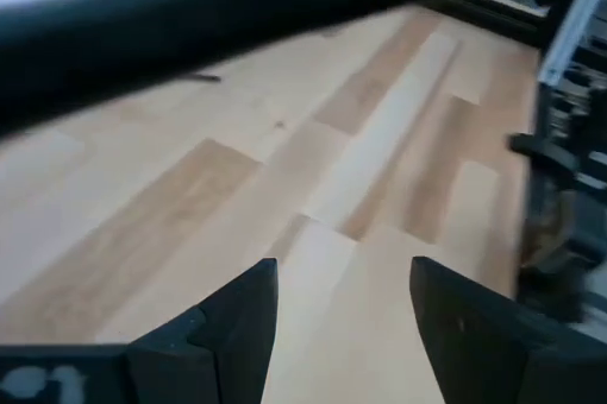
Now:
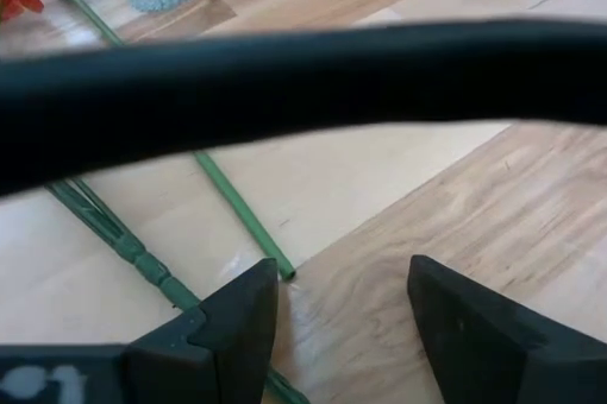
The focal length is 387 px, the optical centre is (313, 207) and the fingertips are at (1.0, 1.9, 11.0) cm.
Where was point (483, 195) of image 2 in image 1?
[116, 244]
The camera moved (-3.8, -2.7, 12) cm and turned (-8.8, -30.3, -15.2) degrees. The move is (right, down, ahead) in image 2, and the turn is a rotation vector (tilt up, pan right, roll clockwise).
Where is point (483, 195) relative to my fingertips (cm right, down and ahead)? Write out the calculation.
In image 1: (116, 244)
Lens distortion: small
Without the rotation = (116, 244) rotated by (8.8, 30.3, 15.2) degrees = (338, 161)
Parallax in x = 338 - 483 = -145 px
Pixels from centre = 338 - 313 = 25 px
Depth = (focal length * move right - pixels from centre * move ahead) / parallax = (387 * (-3.8) - 25 * 12) / (-145) = (-1470.6 - 300) / (-145) = -1770.6 / (-145) = 12.2 cm
Right of the camera = (x - centre x) * depth / focal length = (483 - 313) * 12.2 / 387 = 5.4 cm
Down from the camera = (y - centre y) * depth / focal length = (195 - 207) * 12.2 / 387 = -0.4 cm
Offset = (right, down, depth) - fingertips = (5.4, -0.4, 12.2) - (1.0, 1.9, 11.0) = (4.4, -2.3, 1.2) cm
Between the fingers? no
